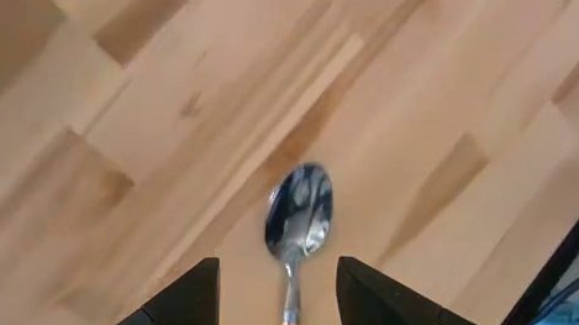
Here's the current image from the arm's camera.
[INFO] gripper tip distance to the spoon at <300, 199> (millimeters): 132
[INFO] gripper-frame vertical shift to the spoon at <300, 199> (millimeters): down 22
